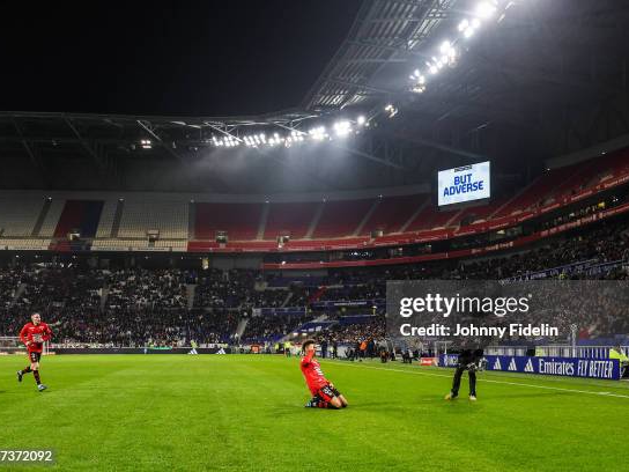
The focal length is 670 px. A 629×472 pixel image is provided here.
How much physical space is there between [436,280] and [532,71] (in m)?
28.2

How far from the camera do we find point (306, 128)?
70015 mm

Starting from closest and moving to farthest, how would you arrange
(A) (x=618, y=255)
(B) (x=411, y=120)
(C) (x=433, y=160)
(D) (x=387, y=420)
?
(D) (x=387, y=420) < (A) (x=618, y=255) < (B) (x=411, y=120) < (C) (x=433, y=160)

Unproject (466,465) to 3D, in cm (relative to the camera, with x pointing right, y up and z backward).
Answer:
(177, -267, -773)

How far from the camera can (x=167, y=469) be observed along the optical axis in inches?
291

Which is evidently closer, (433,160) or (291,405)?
(291,405)

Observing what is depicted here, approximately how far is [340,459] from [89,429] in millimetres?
4544

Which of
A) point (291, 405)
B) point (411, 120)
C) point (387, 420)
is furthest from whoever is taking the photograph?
point (411, 120)

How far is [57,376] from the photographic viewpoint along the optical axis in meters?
26.0

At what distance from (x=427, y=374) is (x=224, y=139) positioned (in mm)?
49955

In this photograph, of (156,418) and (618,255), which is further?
(618,255)

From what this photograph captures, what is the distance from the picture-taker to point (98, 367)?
1386 inches

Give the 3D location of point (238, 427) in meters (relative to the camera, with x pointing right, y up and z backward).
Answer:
(-1.24, -3.13, -10.91)

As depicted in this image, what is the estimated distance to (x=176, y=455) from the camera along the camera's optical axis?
8248 mm

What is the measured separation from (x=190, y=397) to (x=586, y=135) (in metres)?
53.9

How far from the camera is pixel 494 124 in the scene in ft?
216

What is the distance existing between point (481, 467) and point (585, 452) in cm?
200

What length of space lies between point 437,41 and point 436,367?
2173 cm

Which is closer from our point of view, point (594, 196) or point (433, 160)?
point (594, 196)

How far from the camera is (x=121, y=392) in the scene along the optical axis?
18.0 m

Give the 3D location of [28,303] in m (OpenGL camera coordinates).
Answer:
(-32.30, -7.64, -75.53)

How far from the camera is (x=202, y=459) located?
26.1ft

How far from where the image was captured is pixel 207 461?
788 cm
